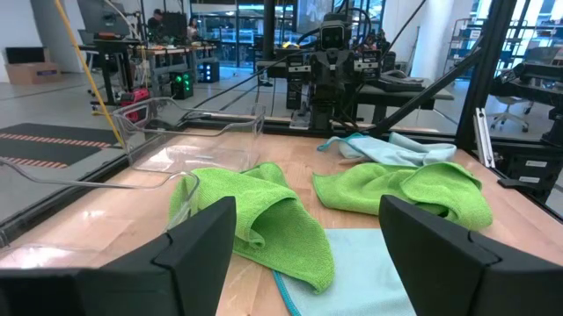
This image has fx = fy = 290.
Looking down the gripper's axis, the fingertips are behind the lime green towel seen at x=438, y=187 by 277 mm.
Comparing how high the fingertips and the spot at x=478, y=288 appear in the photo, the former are higher.
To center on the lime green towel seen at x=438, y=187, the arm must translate right.
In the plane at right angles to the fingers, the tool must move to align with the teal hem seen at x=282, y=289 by 12 mm to the left and 163 mm down.
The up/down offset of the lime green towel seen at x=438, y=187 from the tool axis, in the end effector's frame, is 120 mm down.
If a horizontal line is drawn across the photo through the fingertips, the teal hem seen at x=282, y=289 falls below it.
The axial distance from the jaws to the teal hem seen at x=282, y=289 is 128 mm.
